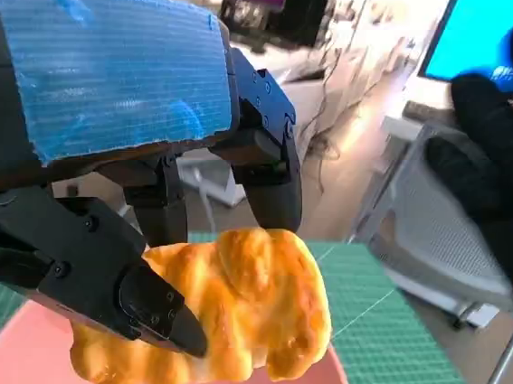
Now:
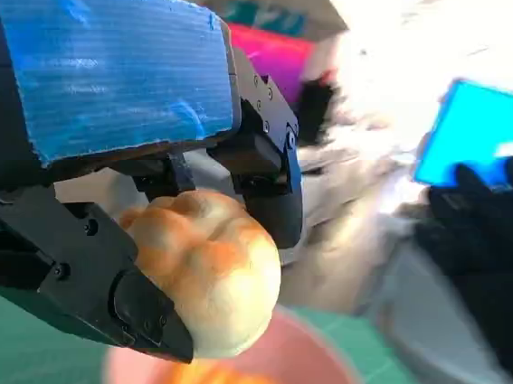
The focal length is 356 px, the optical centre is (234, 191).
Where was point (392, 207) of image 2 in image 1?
[399, 108]
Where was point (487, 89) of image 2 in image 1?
out of view
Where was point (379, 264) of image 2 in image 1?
[383, 171]
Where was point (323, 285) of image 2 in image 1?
[324, 196]
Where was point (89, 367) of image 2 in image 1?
hidden
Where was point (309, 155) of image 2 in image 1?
[307, 56]
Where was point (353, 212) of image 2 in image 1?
[356, 116]
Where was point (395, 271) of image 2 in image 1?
[400, 179]
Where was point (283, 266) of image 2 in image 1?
hidden
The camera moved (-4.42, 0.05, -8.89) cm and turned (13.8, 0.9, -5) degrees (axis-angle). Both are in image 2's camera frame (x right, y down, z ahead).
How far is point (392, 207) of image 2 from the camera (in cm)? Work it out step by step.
In image 1: (399, 108)
Lens distortion: small
With the camera's turn undone = (399, 108) rotated by (-13.8, -0.9, 5) degrees = (392, 209)
Parallax in y = 209 - 207 = 2 px, too small to triangulate
Depth by eye: about 111.7 cm
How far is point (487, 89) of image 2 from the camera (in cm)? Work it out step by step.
In image 1: out of view, so can't triangulate
Depth by eye: about 100.0 cm
